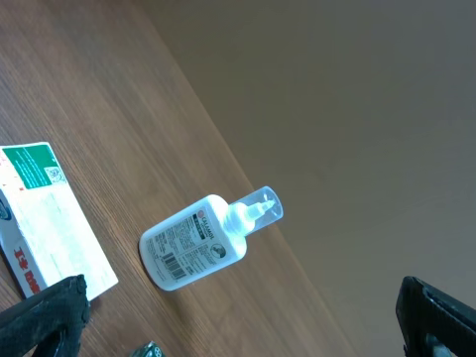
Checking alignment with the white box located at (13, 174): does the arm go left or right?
left
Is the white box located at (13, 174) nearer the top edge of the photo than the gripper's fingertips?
yes
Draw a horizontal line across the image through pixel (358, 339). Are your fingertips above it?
yes
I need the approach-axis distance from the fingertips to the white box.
11.8 centimeters
